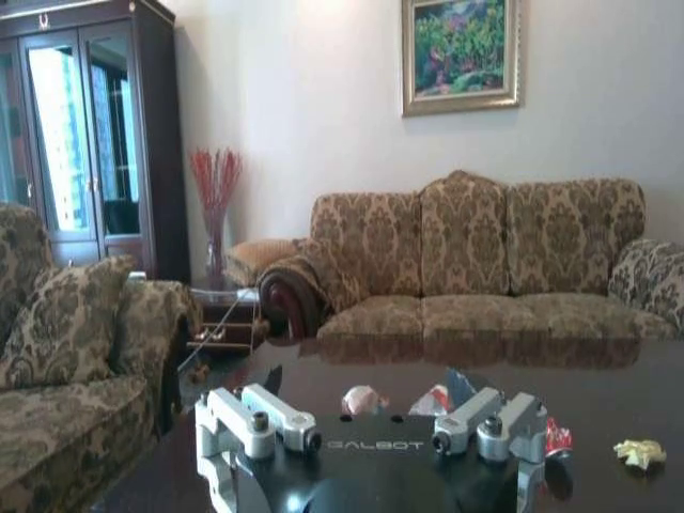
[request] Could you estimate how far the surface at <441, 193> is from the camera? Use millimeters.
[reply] Maybe 2230 millimeters.
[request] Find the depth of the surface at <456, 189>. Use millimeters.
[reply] 2219 millimeters, roughly.
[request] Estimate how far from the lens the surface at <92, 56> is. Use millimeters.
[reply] 2446 millimeters or so.
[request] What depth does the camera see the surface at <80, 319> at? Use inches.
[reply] Roughly 48.9 inches.
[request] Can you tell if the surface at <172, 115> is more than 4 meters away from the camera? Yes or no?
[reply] No
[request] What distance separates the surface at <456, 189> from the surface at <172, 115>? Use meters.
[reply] Roughly 2.163 meters.
